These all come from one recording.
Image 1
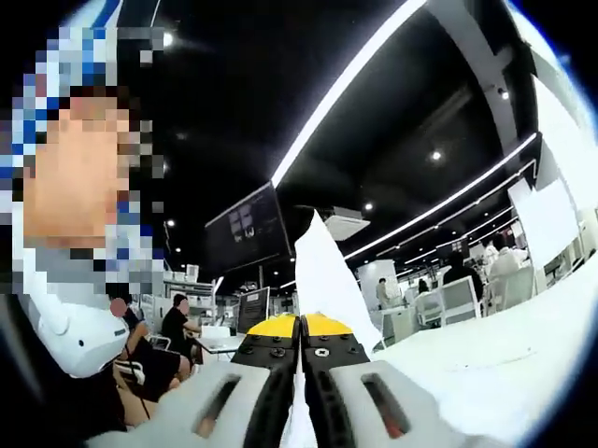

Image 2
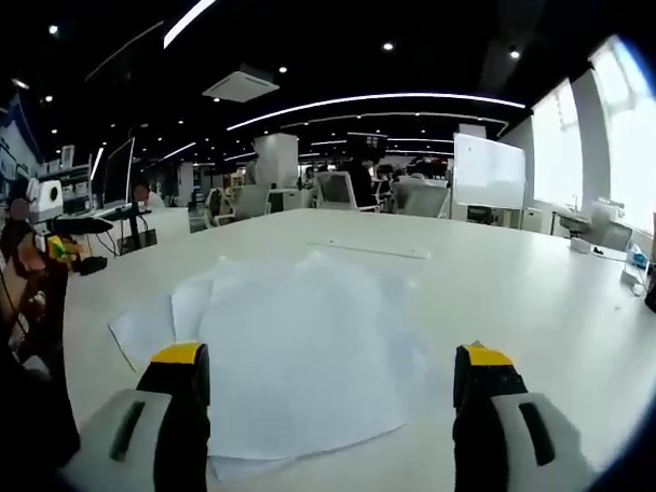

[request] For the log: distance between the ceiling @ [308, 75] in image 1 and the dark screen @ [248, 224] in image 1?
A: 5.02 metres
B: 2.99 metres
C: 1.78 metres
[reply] C
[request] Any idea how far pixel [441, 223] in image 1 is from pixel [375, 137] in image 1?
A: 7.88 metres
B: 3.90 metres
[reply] B
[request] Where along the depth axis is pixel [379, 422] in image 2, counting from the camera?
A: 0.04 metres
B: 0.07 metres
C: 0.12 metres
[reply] C
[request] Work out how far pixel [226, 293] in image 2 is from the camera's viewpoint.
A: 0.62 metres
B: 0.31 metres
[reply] B
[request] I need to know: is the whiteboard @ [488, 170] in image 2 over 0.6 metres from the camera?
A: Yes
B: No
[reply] A
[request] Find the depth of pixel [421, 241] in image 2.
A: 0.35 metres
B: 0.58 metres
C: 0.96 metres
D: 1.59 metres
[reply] B
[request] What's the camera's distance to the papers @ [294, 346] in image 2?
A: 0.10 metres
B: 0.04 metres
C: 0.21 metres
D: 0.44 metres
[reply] C
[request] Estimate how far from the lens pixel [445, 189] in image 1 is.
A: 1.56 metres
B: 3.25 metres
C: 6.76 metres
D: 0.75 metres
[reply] B
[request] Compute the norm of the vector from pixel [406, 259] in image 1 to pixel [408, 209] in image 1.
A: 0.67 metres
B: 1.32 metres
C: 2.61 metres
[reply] C
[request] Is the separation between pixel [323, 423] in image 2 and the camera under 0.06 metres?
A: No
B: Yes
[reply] A
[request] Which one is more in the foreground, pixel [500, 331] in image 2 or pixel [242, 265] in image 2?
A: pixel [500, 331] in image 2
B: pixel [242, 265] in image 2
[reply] A
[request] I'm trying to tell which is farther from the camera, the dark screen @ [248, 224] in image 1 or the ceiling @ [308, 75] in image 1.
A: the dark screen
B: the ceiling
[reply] B
